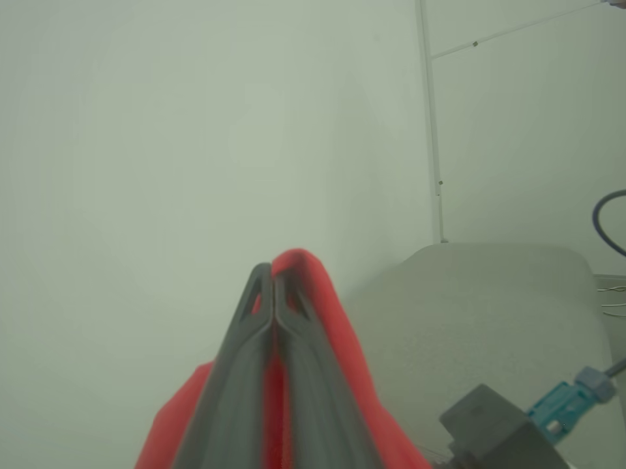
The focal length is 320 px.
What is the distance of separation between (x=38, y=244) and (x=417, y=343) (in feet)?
2.201

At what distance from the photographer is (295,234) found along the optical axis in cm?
88.9

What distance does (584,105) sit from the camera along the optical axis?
1.190 m

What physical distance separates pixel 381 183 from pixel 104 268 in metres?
1.050

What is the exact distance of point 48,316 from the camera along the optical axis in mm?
422

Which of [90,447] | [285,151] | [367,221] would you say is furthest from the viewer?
[367,221]

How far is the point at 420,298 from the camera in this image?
32.93 inches

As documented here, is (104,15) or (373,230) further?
(373,230)

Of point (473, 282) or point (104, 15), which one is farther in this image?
point (473, 282)

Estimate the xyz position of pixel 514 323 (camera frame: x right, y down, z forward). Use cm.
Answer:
(40.5, 17.9, 65.8)

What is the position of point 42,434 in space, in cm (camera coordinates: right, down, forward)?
(-40.7, 30.3, 40.8)

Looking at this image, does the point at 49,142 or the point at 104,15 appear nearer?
the point at 49,142

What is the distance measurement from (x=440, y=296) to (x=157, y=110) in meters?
0.772

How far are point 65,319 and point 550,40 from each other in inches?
66.00

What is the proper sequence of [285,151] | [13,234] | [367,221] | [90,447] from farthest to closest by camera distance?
1. [367,221]
2. [285,151]
3. [90,447]
4. [13,234]

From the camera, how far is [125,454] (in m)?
0.509

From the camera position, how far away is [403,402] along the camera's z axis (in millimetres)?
481

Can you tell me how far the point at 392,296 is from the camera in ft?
2.860

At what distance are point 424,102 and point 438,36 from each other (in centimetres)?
25.3

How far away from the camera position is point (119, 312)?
1.664 ft

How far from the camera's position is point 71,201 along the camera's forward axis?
0.450 meters

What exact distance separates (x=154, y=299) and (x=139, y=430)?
9.66 inches

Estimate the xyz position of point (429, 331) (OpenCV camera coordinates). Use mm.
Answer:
(242, 201, 671)
